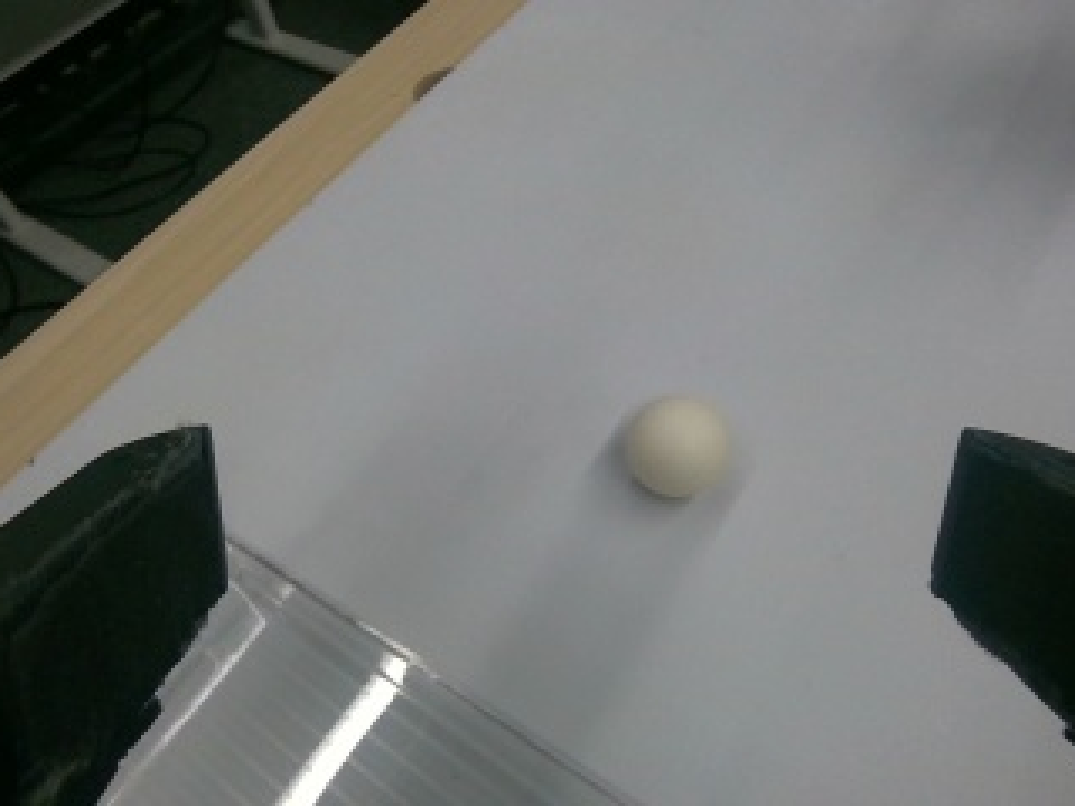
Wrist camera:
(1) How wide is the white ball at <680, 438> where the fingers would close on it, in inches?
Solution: ~1.5 in
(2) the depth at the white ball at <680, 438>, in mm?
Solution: ~269 mm
